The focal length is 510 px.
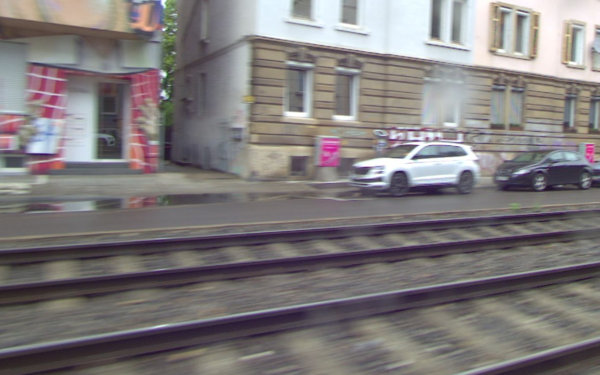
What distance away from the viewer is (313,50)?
17246 millimetres

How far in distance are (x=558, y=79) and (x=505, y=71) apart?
371 cm

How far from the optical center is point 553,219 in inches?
375

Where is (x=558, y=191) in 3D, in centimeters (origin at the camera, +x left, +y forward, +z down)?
(-805, 1522, 12)

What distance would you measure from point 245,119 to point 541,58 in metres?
13.8

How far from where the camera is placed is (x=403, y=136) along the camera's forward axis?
62.7 ft

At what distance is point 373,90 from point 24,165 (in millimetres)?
11505

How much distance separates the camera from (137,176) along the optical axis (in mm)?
16092

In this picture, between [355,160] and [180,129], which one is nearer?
[355,160]

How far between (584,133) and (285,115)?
15947mm

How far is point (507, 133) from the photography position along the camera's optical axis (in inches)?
845

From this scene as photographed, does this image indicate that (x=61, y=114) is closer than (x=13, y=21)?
No

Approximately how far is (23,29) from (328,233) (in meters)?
12.8

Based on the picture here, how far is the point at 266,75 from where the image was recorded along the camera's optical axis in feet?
54.9

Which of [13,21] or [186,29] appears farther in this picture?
[186,29]

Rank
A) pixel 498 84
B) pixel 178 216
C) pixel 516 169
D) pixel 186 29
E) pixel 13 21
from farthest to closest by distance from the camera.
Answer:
pixel 186 29, pixel 498 84, pixel 516 169, pixel 13 21, pixel 178 216

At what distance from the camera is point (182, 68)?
2590 cm

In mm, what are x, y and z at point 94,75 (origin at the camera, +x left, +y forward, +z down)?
(6598, 17065, -3495)

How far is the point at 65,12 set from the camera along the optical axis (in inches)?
599

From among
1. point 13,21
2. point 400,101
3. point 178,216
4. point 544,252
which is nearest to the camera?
point 544,252

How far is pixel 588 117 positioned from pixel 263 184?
18.2m

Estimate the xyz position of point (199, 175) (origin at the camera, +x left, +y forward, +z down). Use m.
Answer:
(3.25, 17.23, -0.40)

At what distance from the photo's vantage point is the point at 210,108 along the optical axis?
69.1 feet
